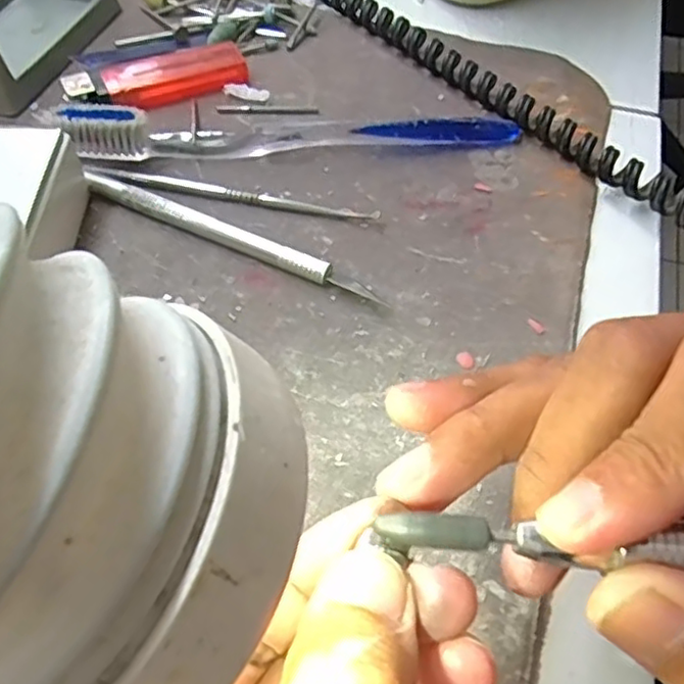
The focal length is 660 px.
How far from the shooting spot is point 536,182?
0.893 feet

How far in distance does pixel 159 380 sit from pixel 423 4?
13.57 inches

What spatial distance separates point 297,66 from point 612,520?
0.27 m

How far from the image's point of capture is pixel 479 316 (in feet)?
0.76

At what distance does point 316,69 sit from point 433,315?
0.15m

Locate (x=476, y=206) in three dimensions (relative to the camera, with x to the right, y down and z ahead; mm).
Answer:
(53, -54, 263)

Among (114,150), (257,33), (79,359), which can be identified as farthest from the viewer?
(257,33)

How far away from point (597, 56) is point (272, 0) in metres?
0.18

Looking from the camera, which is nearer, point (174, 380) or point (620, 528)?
point (174, 380)

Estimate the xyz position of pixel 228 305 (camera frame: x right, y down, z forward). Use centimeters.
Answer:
(-4.0, -1.3, 23.2)

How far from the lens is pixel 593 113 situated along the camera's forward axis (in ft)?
0.98

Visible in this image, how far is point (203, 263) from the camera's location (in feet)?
0.80

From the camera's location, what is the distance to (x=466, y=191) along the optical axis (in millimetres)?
268

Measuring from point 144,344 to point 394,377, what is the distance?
143mm

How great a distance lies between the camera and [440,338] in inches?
8.89

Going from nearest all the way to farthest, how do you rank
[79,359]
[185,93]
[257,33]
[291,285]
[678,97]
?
[79,359] → [291,285] → [185,93] → [257,33] → [678,97]

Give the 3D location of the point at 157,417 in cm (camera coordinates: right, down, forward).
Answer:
(-2.0, 0.8, 7.4)

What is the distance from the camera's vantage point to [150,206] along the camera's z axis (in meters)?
0.25

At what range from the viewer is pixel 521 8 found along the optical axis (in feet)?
1.17

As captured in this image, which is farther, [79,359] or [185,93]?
[185,93]

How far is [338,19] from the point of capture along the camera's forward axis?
1.117 feet

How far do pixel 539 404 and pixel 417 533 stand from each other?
3.8cm

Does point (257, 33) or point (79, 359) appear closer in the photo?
point (79, 359)
